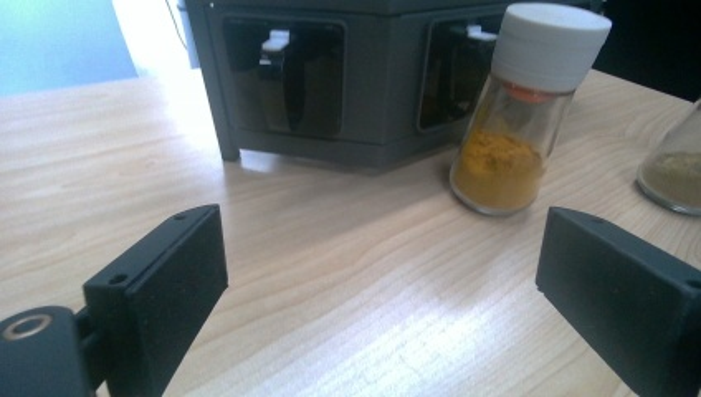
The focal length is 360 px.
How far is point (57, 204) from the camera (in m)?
0.26
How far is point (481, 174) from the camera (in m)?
0.26
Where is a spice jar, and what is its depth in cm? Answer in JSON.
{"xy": [553, 35], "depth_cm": 19.1}
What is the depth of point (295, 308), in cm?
20.7
